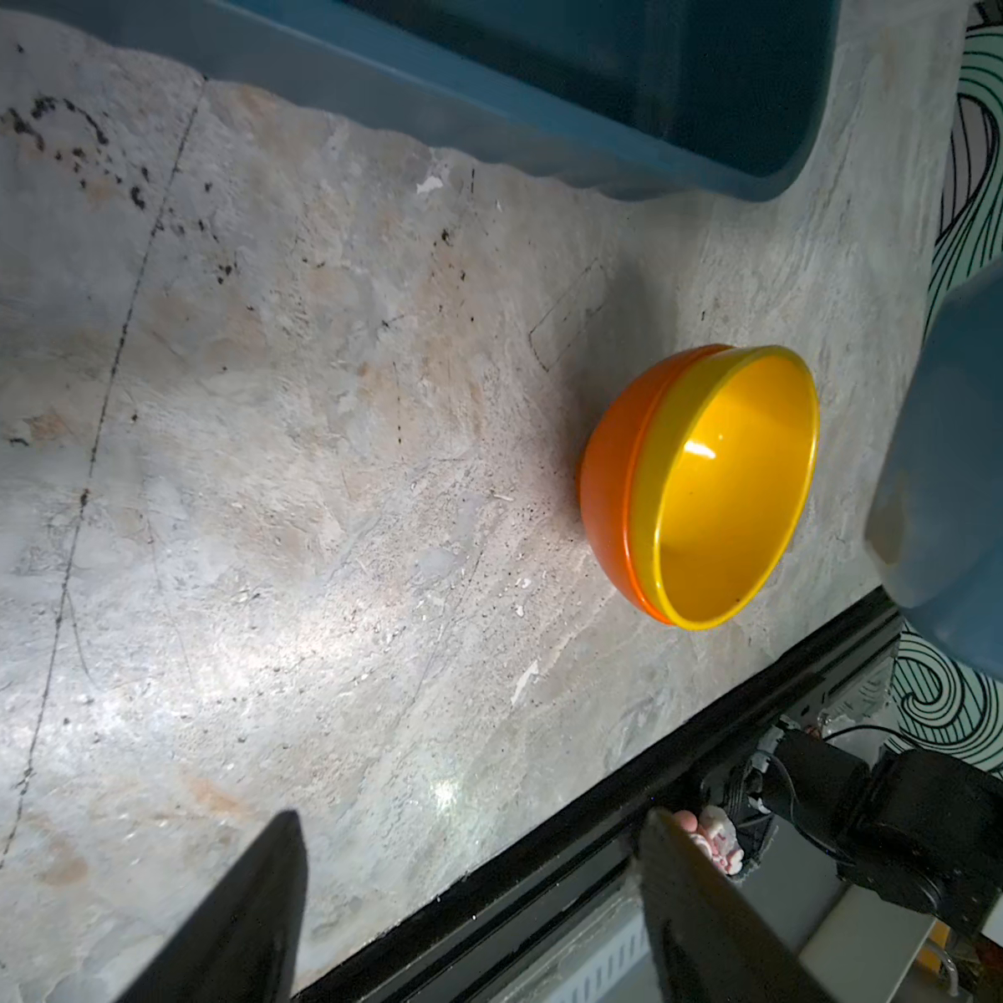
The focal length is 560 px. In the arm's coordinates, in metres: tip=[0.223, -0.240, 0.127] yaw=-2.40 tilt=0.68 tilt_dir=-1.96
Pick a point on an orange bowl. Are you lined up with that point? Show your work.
Orange bowl: pixel (609, 461)
Going straight down, the gripper lands at: (253, 618)
Error right in the picture ≈ 0.128 m
Error up in the picture ≈ 0.045 m
Picture right, in the arm's axes = (cos(yaw), sin(yaw)) = (cos(-2.40), sin(-2.40)) = (-0.737, -0.675)
Picture up, in the arm's axes = (-sin(yaw), cos(yaw)) = (0.675, -0.737)
Move = error right × picture right + error up × picture up = 0.128 × (-0.737, -0.675) + 0.045 × (0.675, -0.737) = (-0.064, -0.120) m
Goal = tip + move = (0.223, -0.240) + (-0.064, -0.120) = (0.159, -0.360) m
Distance to move = √((-0.064)² + (-0.120)²) = 0.136 m
Lined up (within 0.02 m)? 0.136 ≥ 0.02, so no
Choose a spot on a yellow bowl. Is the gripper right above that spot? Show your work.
Yellow bowl: pixel (731, 440)
Going straight down, the gripper lands at: (253, 618)
Error right in the picture ≈ 0.214 m
Error up in the picture ≈ 0.050 m
Picture right, in the arm's axes = (cos(yaw), sin(yaw)) = (cos(-2.40), sin(-2.40)) = (-0.737, -0.675)
Picture up, in the arm's axes = (-sin(yaw), cos(yaw)) = (0.675, -0.737)
Move = error right × picture right + error up × picture up = 0.214 × (-0.737, -0.675) + 0.050 × (0.675, -0.737) = (-0.124, -0.181) m
Goal = tip + move = (0.223, -0.240) + (-0.124, -0.181) = (0.099, -0.421) m
Distance to move = √((-0.124)² + (-0.181)²) = 0.219 m
Lined up (within 0.02 m)? 0.219 ≥ 0.02, so no
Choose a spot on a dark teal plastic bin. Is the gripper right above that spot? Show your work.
Dark teal plastic bin: pixel (637, 99)
Going straight down, the gripper lands at: (253, 618)
Error right in the picture ≈ 0.174 m
Error up in the picture ≈ 0.189 m
Picture right, in the arm's axes = (cos(yaw), sin(yaw)) = (cos(-2.40), sin(-2.40)) = (-0.737, -0.675)
Picture up, in the arm's axes = (-sin(yaw), cos(yaw)) = (0.675, -0.737)
Move = error right × picture right + error up × picture up = 0.174 × (-0.737, -0.675) + 0.189 × (0.675, -0.737) = (-0.001, -0.257) m
Goal = tip + move = (0.223, -0.240) + (-0.001, -0.257) = (0.222, -0.497) m
Distance to move = √((-0.001)² + (-0.257)²) = 0.257 m
Lined up (within 0.02 m)? 0.257 ≥ 0.02, so no
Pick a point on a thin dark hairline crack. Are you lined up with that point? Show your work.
Thin dark hairline crack: pixel (63, 603)
Going straight down, the gripper lands at: (253, 618)
Error right in the picture ≈ -0.050 m
Error up in the picture ≈ 0.016 m
Picture right, in the arm's axes = (cos(yaw), sin(yaw)) = (cos(-2.40), sin(-2.40)) = (-0.737, -0.675)
Picture up, in the arm's axes = (-sin(yaw), cos(yaw)) = (0.675, -0.737)
Move = error right × picture right + error up × picture up = -0.050 × (-0.737, -0.675) + 0.016 × (0.675, -0.737) = (0.048, 0.022) m
Goal = tip + move = (0.223, -0.240) + (0.048, 0.022) = (0.271, -0.218) m
Distance to move = √(0.048² + 0.022²) = 0.053 m
Lined up (within 0.02 m)? 0.053 ≥ 0.02, so no
